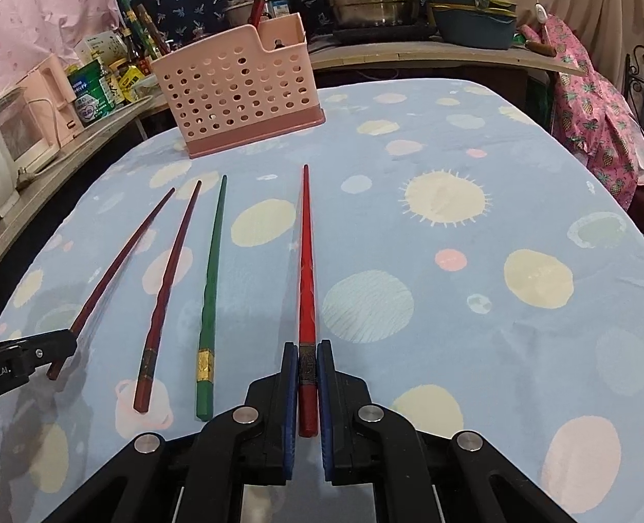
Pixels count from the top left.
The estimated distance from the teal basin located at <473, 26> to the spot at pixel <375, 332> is 79.0 centimetres.
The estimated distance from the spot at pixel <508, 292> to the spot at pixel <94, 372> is 26.5 centimetres.
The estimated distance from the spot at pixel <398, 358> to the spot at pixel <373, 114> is 31.4 centimetres.
